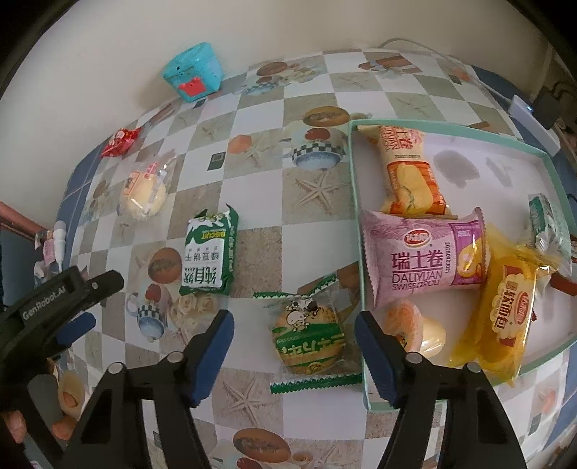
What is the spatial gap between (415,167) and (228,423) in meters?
0.260

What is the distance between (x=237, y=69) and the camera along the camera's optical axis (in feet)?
0.970

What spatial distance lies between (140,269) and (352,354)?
23.9cm

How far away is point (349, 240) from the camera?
17.3cm

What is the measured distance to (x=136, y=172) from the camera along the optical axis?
0.192 m

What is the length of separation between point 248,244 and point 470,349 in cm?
20.2

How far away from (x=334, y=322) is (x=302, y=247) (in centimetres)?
6.7

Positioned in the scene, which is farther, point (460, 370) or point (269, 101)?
point (269, 101)

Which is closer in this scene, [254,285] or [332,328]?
[332,328]

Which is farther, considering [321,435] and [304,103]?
[304,103]

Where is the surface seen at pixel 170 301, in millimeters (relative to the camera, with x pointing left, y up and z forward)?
(122, -47, 195)

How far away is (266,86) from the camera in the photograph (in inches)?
10.15

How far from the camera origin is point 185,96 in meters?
0.280

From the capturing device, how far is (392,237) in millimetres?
125

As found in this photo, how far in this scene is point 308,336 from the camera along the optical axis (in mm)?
140

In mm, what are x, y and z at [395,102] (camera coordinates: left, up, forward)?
(-126, 184, 203)

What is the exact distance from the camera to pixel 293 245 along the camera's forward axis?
182mm

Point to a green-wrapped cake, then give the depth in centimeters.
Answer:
[308, 337], 14.0 centimeters

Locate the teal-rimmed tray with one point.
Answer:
(355, 216)
